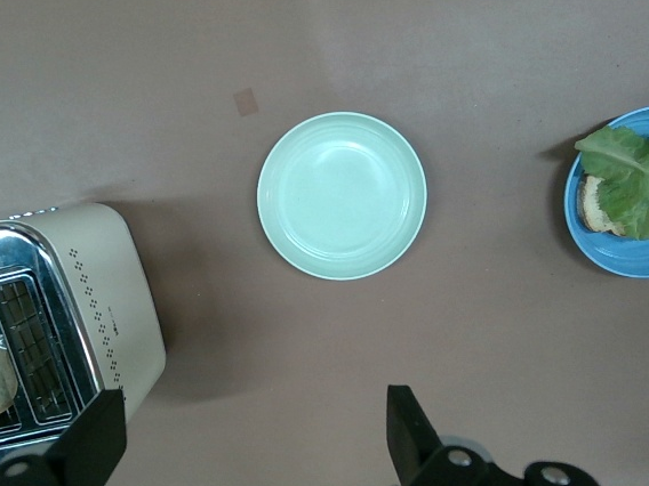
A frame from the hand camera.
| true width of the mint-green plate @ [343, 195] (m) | 0.200 |
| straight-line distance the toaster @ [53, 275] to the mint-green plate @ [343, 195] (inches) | 12.7 |
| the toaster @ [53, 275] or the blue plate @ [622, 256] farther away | blue plate |
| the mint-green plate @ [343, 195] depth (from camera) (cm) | 53.8 |
